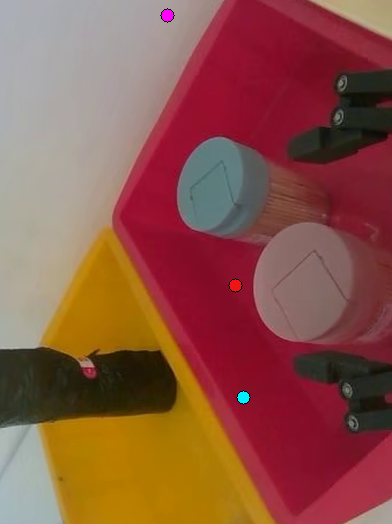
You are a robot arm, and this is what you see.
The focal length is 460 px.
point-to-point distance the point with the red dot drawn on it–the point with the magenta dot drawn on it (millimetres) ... 200
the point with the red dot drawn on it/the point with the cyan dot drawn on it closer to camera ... point with the cyan dot drawn on it
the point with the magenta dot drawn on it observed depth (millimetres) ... 333
